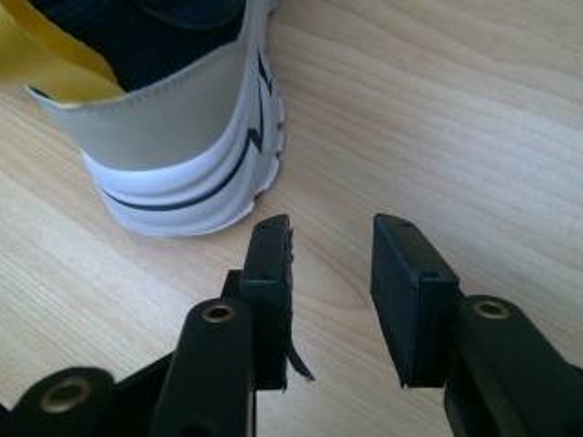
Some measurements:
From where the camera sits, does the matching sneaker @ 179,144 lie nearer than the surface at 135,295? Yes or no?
Yes
